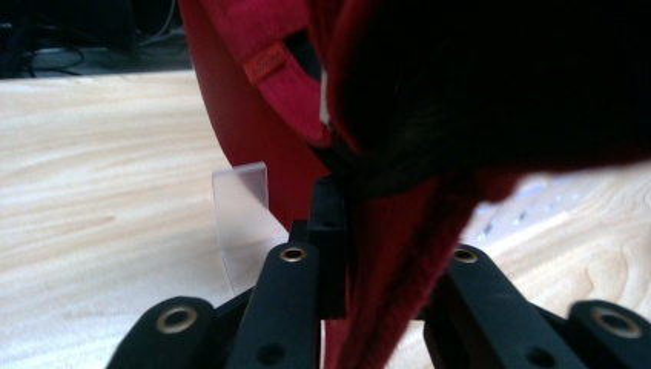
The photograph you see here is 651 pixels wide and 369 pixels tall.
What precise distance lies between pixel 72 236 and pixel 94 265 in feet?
0.086

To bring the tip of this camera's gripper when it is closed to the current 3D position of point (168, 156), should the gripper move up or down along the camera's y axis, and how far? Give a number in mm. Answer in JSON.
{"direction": "up", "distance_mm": 29}

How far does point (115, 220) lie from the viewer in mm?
205

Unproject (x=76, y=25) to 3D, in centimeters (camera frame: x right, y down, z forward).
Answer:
(-97.1, -62.3, 127.1)

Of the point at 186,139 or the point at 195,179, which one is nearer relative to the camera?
the point at 195,179

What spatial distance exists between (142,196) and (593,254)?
342 mm

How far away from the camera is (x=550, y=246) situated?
0.259 m

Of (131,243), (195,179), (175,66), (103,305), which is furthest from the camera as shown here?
(175,66)

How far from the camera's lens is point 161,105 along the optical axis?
0.953ft

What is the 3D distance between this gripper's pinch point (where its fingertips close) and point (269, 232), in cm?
11.1

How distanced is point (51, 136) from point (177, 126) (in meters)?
0.086

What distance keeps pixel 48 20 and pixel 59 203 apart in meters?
1.606

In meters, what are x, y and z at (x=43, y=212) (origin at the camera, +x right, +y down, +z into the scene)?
(-0.172, 0.016, 0.199)

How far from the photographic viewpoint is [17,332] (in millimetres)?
155

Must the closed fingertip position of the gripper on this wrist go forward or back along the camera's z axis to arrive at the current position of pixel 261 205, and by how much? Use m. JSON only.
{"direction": "forward", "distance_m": 0.075}

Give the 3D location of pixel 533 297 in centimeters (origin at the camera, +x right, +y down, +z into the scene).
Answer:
(14.0, 7.5, 22.2)

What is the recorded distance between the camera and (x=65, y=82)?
11.29 inches

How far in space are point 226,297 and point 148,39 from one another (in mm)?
1640

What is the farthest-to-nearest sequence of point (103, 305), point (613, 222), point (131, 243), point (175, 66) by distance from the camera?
point (175, 66)
point (613, 222)
point (131, 243)
point (103, 305)

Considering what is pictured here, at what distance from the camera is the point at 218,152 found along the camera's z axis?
263 millimetres

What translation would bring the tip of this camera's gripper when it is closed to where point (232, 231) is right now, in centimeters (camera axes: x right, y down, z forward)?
(-6.4, 2.1, 8.2)

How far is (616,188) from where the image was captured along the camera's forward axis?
13.09 inches

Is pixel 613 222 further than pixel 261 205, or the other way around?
pixel 613 222

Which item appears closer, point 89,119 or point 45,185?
point 45,185

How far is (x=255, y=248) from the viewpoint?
0.209m

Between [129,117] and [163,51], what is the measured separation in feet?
4.931

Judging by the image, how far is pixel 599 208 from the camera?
0.304 m
